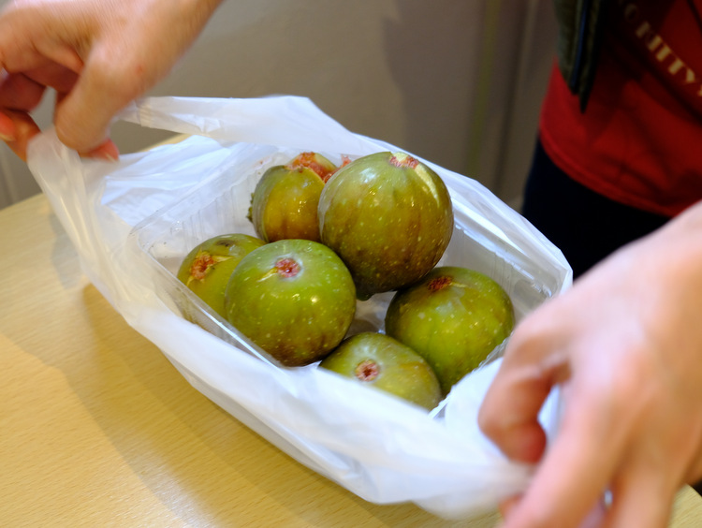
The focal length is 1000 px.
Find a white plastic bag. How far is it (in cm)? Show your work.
Position in the image: (254, 385)
Edges: (44, 134), (519, 490)
Apparent size = √((519 − 44)² + (490 − 134)²) = 594 px
Actual size ≈ 23.1 cm
Depth = focal length × actual size / apparent size = 1000 × 23.1 / 594 = 38.9 cm
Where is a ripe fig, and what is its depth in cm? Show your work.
Position in the image: (386, 219)
Edges: (380, 154), (393, 288)
Apparent size = √((393 − 380)² + (288 − 154)²) = 135 px
Actual size ≈ 5.3 cm
Depth = focal length × actual size / apparent size = 1000 × 5.3 / 135 = 39.3 cm
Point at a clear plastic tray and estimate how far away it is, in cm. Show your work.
Position in the image: (232, 215)
Edges: (135, 230), (562, 279)
Apparent size = √((562 − 135)² + (279 − 230)²) = 430 px
Actual size ≈ 19.0 cm
Depth = focal length × actual size / apparent size = 1000 × 19.0 / 430 = 44.2 cm
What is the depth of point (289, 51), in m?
0.671
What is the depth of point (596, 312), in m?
0.293
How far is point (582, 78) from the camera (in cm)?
49.5
